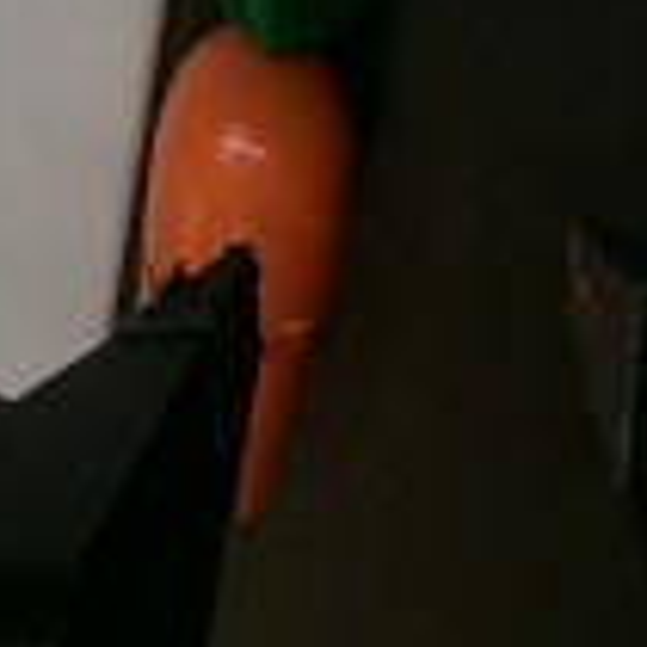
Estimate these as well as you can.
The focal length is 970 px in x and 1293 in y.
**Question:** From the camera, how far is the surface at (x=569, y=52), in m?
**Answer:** 0.167 metres.

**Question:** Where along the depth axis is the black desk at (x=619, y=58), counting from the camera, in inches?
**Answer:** 6.5 inches.

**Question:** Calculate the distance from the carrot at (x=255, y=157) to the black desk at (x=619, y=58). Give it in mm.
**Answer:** 65 millimetres.

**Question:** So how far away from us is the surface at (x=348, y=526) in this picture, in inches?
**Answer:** 9.2 inches.

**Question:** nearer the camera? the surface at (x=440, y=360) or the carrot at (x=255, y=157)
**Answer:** The carrot at (x=255, y=157).

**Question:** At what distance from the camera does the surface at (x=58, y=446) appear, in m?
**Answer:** 0.092 metres.

